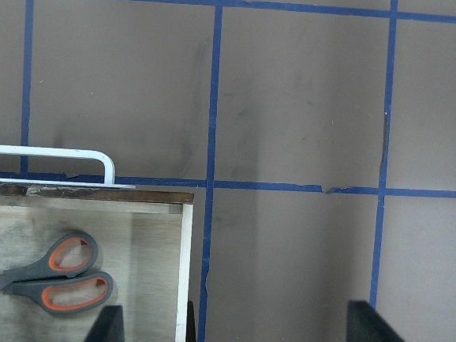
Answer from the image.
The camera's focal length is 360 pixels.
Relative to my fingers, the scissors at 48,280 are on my left.
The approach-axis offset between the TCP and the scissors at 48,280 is 201 mm.
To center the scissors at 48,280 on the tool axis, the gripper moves 170 mm to the left and 65 mm down.
